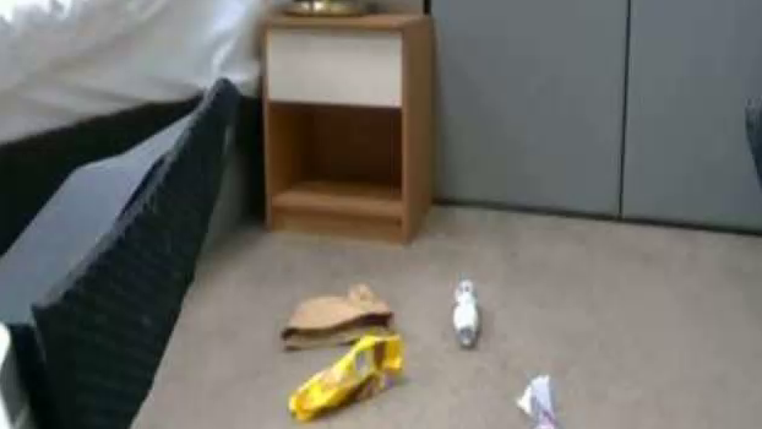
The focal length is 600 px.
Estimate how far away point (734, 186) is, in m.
1.605
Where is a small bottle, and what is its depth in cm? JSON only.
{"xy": [467, 316], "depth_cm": 110.9}
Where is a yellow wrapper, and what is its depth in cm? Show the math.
Pixel: (369, 368)
Opposite edges: (336, 363), (364, 398)
Span in pixels = √((364 − 336)² + (398 − 363)²) = 45 px
Actual span ≈ 6.7 cm
Distance from the camera = focal length × actual span / span in pixels = 600 × 6.7 / 45 = 89.3 cm
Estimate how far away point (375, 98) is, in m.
1.456
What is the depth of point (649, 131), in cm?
162.6
